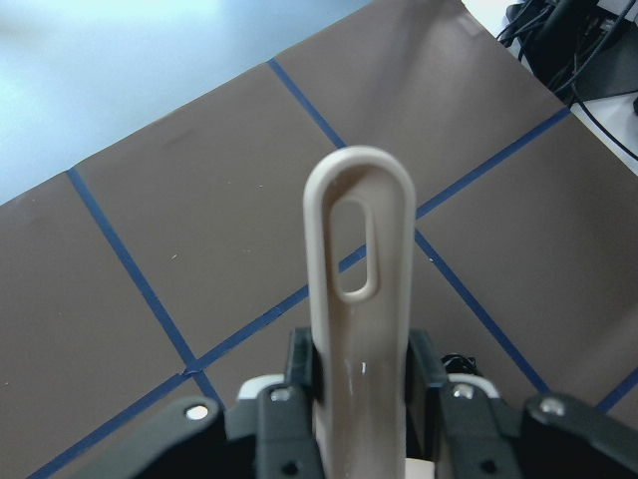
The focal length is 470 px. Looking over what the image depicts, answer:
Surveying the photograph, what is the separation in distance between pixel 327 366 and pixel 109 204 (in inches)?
14.69

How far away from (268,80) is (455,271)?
0.279 metres

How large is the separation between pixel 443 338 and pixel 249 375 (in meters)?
0.173

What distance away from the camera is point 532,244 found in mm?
452

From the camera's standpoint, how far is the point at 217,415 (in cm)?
10.3

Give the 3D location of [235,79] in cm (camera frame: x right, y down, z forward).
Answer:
(-9.8, -17.0, 49.9)

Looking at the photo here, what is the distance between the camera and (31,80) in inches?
57.47

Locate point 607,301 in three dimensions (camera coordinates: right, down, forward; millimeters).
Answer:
(263, 60, 436)

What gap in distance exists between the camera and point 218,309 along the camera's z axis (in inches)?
16.44

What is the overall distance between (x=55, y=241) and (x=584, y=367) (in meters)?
0.496

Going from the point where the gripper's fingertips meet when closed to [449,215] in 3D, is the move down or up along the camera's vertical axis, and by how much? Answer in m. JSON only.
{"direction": "up", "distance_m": 0.061}

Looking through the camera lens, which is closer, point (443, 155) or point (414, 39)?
point (443, 155)

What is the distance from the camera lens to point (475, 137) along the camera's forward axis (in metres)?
0.490

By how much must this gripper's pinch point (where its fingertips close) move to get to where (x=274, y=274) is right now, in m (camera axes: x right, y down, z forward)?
(-0.060, -0.005, 0.271)

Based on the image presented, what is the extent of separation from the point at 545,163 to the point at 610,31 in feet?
0.832

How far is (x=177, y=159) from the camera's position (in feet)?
1.528

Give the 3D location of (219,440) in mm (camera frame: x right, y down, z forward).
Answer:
(-23, 44, 101)

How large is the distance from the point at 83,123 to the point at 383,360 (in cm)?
152.8

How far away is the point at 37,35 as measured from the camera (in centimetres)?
151.8

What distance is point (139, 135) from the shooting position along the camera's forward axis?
1.550 feet

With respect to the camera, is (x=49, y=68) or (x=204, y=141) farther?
(x=49, y=68)

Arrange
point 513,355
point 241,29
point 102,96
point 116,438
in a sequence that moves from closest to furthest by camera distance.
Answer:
point 116,438, point 513,355, point 102,96, point 241,29

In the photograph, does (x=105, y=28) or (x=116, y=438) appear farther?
(x=105, y=28)

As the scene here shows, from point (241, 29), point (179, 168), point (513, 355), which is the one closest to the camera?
point (513, 355)

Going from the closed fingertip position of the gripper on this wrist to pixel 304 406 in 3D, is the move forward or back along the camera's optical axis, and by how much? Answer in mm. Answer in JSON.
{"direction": "back", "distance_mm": 53}

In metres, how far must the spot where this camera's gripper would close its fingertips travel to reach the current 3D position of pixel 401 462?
0.045

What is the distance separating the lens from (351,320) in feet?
0.497
